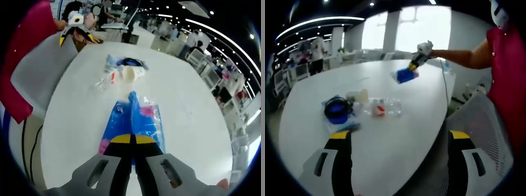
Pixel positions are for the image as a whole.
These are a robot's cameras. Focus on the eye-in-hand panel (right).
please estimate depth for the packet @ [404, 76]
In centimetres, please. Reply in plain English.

The range from the camera to the packet @ [404, 76] is 42.1 cm.

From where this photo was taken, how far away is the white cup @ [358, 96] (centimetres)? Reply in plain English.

The camera sees the white cup @ [358, 96] at a depth of 30.4 cm.

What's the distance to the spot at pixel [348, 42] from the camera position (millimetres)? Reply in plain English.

The spot at pixel [348, 42] is at a depth of 4280 mm.

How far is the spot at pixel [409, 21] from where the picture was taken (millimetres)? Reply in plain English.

The spot at pixel [409, 21] has a depth from the camera of 2015 mm.

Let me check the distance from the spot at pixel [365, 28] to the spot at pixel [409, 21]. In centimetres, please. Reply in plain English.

Taking depth into account, the spot at pixel [365, 28] and the spot at pixel [409, 21] are 256.9 cm apart.

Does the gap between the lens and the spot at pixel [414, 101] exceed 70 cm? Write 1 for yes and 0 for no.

0

